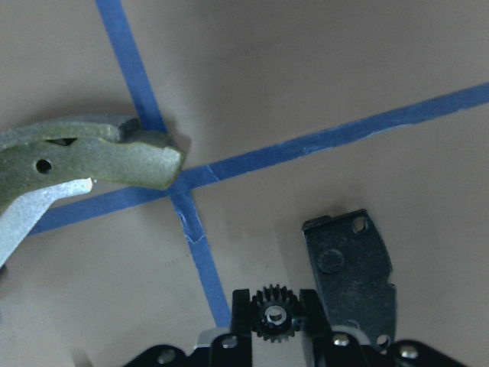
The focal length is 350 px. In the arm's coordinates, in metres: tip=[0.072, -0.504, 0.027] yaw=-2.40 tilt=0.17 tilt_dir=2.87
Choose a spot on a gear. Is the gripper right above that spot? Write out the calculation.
Gear: at (276, 306)
Where the gripper would land: (274, 312)
Gap right in the image ≈ 0.000 m
Gap up in the image ≈ 0.011 m
Image right, in the arm's axes = (cos(yaw), sin(yaw)) = (cos(-2.40), sin(-2.40)) = (-0.737, -0.675)
Image up, in the arm's axes = (-sin(yaw), cos(yaw)) = (0.675, -0.737)
Move = gap right × image right + gap up × image up = 0.000 × (-0.737, -0.675) + 0.011 × (0.675, -0.737) = (0.007, -0.008) m
Goal = tip + move = (0.072, -0.504) + (0.007, -0.008) = (0.079, -0.512) m
Distance to move = √(0.007² + (-0.008)²) = 0.011 m
Lined up (within 0.02 m)? 0.011 < 0.02, so yes
